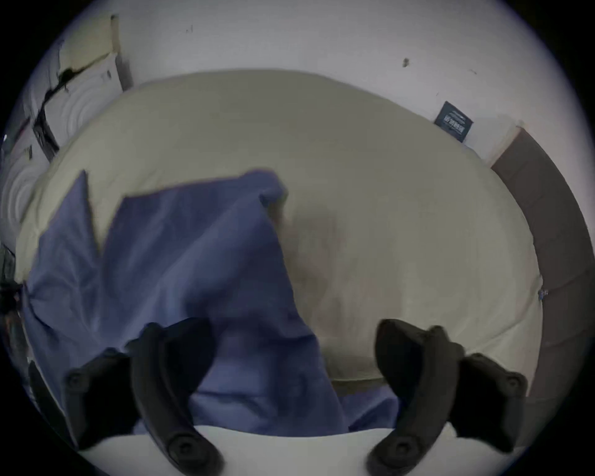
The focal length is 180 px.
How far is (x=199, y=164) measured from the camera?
0.176 meters

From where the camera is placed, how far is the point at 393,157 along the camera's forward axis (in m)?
0.233

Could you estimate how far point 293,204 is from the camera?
16.2cm

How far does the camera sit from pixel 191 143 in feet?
0.648

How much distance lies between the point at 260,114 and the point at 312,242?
255mm

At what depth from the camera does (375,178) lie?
19.8 cm

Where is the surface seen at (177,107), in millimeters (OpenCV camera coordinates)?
(-283, -307, 273)

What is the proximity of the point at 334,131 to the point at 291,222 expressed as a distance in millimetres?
192

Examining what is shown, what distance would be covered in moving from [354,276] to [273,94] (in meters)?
0.429

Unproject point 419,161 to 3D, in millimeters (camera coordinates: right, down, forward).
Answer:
(216, -136, 246)

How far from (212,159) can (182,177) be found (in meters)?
0.041

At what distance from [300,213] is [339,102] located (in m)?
0.372

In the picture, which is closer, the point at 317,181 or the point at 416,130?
the point at 317,181

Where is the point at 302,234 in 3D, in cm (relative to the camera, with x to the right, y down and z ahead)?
(0.4, -0.3, 14.7)

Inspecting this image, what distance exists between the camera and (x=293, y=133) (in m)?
0.226

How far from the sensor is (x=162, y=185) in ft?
0.513

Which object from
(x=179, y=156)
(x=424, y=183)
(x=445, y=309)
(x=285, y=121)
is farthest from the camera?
(x=285, y=121)

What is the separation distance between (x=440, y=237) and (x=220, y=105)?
43.7 cm

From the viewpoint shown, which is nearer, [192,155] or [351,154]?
[192,155]

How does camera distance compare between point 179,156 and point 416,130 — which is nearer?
point 179,156

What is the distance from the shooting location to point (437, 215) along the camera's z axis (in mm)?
185

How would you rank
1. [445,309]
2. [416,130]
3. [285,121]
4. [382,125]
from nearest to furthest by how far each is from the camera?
[445,309] → [285,121] → [382,125] → [416,130]

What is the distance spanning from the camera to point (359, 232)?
0.156 meters
